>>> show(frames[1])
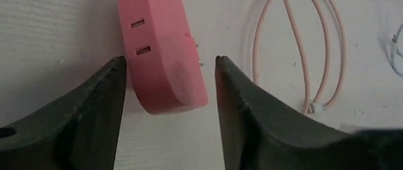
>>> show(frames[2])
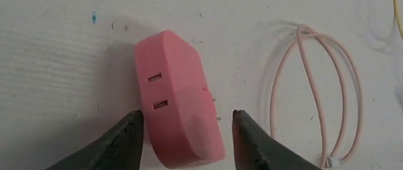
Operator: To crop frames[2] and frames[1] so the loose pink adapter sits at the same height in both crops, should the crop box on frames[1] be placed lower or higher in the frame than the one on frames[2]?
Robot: higher
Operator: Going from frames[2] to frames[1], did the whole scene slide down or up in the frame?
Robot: up
